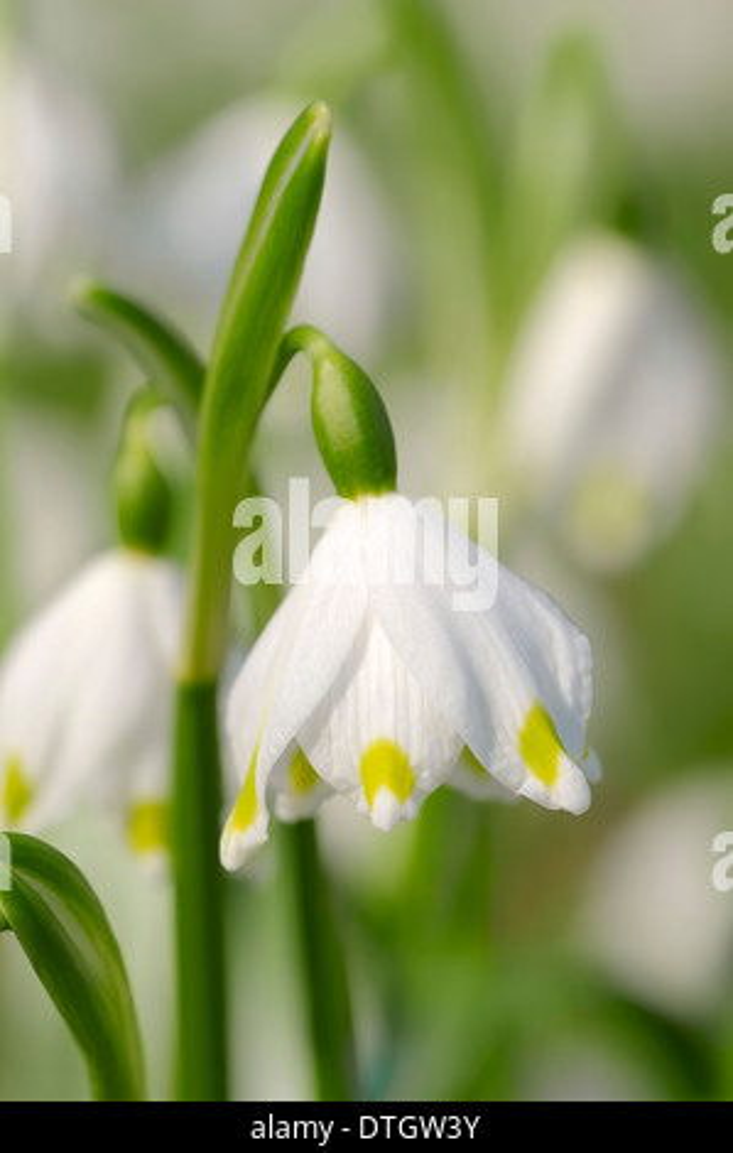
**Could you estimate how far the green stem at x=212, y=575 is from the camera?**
About 17.7 centimetres.

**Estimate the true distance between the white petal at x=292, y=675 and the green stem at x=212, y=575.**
About 1.3 centimetres.

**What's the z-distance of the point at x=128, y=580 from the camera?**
About 19.7 centimetres.

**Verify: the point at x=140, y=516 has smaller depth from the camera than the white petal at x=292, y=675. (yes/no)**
No.

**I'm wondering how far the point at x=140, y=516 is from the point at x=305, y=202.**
About 3.5 centimetres.

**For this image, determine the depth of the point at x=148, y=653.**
About 19.7 centimetres.

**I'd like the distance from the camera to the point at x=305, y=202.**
About 16.6 centimetres.

